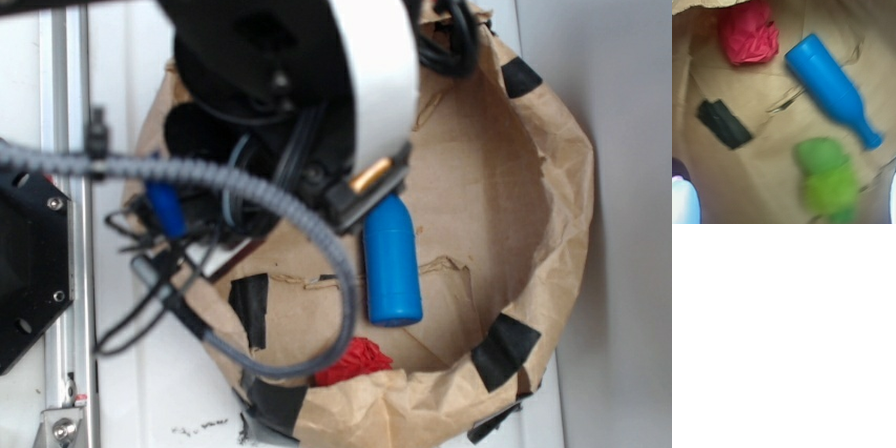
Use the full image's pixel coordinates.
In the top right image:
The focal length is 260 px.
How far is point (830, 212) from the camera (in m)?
0.199
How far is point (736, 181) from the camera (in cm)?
22.3
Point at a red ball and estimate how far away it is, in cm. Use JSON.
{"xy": [748, 32], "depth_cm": 20.6}
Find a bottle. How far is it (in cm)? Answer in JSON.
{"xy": [832, 89], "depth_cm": 21.3}
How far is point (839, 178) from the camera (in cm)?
20.1
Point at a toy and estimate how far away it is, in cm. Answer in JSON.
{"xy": [827, 183], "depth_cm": 20.1}
